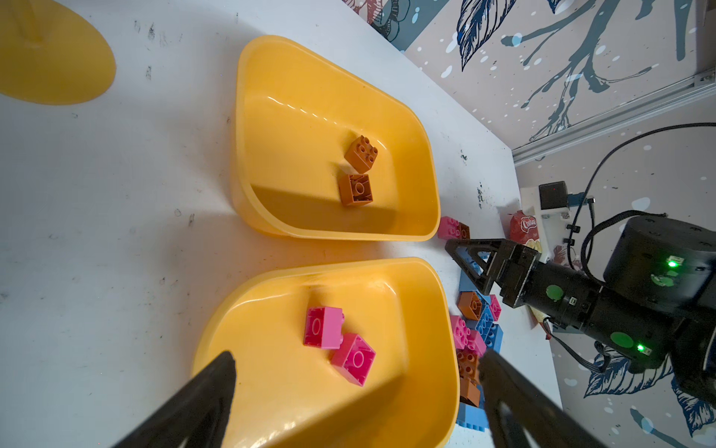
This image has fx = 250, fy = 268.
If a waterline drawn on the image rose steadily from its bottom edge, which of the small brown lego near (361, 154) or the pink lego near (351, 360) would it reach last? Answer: the small brown lego
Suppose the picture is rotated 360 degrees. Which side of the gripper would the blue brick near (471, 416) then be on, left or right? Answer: right
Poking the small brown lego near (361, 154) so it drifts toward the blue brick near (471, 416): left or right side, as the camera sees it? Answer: left
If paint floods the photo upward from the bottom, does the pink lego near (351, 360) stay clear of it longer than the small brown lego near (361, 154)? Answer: no
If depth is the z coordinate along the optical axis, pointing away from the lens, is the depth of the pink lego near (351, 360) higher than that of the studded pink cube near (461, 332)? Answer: no
